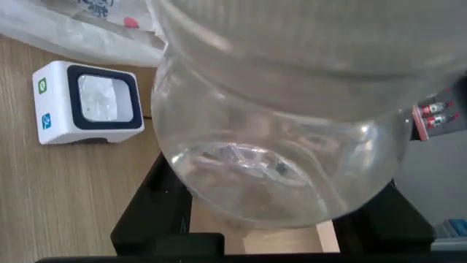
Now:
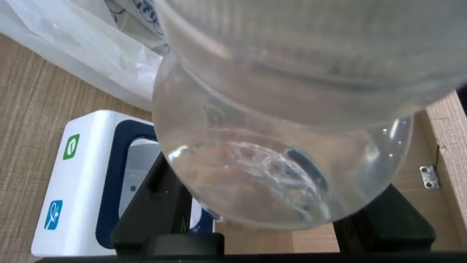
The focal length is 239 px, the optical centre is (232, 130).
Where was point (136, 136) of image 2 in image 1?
[80, 74]
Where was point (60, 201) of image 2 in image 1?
[47, 114]
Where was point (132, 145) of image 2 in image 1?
[79, 79]
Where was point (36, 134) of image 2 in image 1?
[15, 82]
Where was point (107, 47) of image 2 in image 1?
[45, 22]
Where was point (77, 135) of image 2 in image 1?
[44, 78]
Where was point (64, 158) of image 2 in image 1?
[40, 93]
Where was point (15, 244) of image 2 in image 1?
[29, 140]
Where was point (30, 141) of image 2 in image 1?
[14, 87]
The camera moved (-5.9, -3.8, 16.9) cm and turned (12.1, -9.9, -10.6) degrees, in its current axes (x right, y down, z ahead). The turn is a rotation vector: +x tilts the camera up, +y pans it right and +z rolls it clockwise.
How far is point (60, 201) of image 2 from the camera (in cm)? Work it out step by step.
In image 1: (47, 114)
Lens distortion: small
Corrected for the turn = (47, 114) rotated by (-12.1, 9.9, 10.6) degrees = (107, 137)
Disparity in y = 137 - 201 = -64 px
Pixels from centre = 137 - 130 = 7 px
Depth = (focal length · move down - pixels from centre · move ahead) / disparity = (239 · (-3.8) - 7 · 16.9) / (-64) = (-908.2 - 118.3) / (-64) = -1026.5 / (-64) = 16.0 cm
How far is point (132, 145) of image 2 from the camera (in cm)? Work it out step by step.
In image 1: (79, 79)
Lens distortion: small
Corrected for the turn = (79, 79) rotated by (-12.1, 9.9, 10.6) degrees = (141, 112)
Disparity in y = 112 - 145 = -33 px
Pixels from centre = 112 - 130 = -18 px
Depth = (focal length · move down - pixels from centre · move ahead) / disparity = (239 · (-3.8) - (-18) · 16.9) / (-33) = (-908.2 - (-304.2)) / (-33) = -604 / (-33) = 18.3 cm
